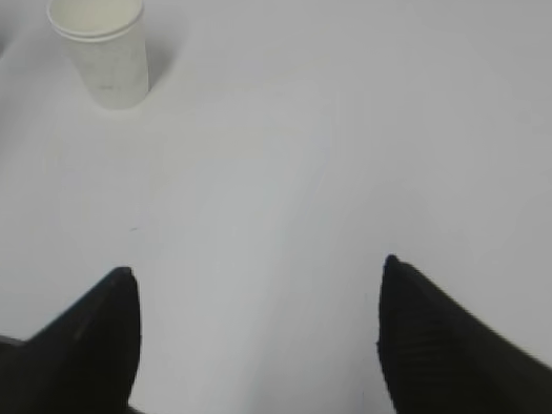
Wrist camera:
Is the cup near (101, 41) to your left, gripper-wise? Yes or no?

Yes

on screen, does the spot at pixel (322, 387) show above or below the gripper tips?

Below

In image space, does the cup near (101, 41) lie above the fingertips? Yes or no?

Yes

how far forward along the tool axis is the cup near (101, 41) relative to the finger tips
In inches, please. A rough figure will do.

12

